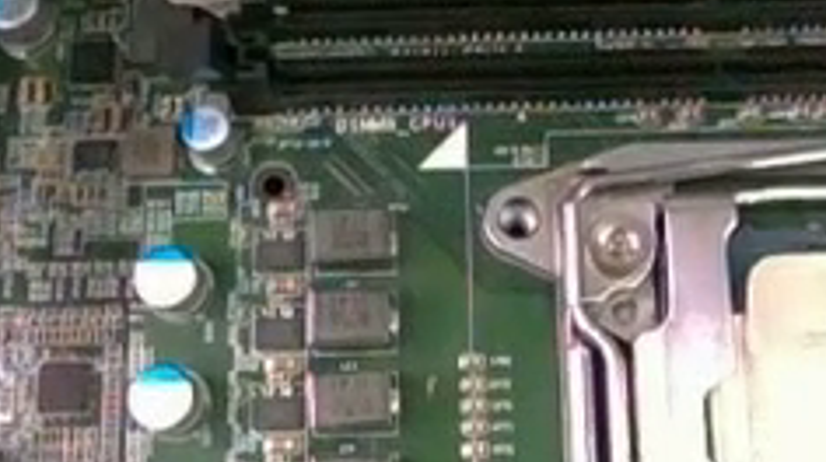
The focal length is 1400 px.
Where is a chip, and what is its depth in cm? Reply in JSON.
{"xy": [344, 316], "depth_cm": 17.4}
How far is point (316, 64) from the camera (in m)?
0.187
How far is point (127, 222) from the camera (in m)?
0.183
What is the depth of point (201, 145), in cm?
17.8
